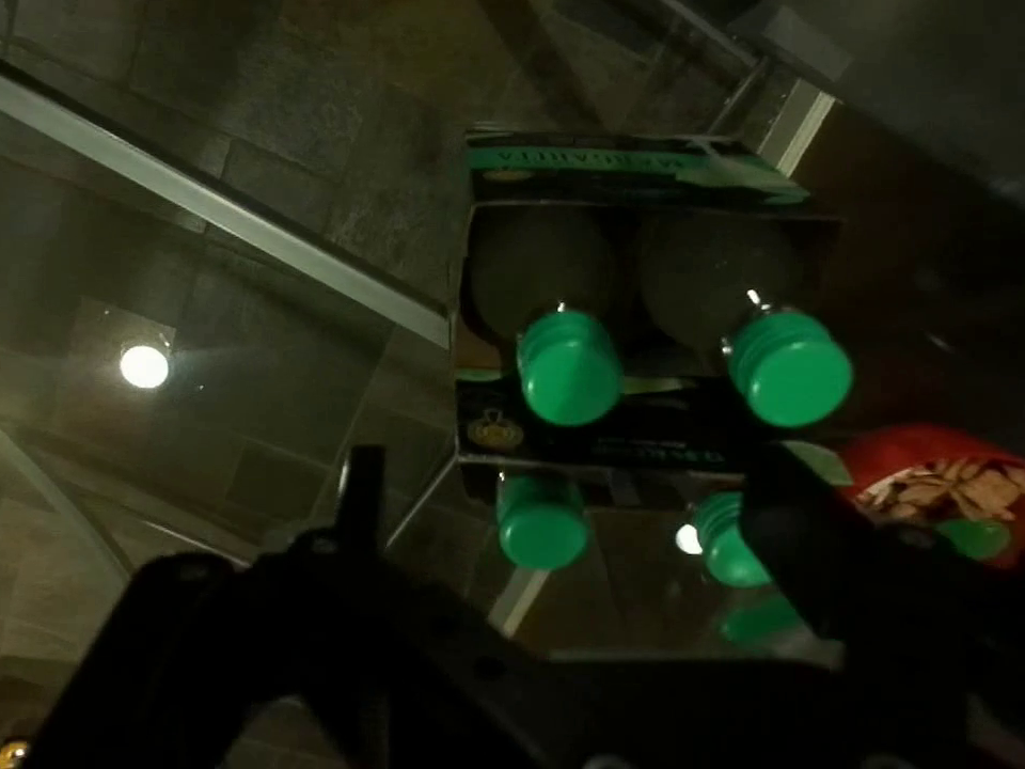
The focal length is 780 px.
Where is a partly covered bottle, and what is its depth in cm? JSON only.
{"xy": [540, 508], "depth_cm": 21.4}
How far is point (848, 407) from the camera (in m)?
0.41
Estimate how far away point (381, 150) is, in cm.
109.2
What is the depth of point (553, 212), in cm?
23.5
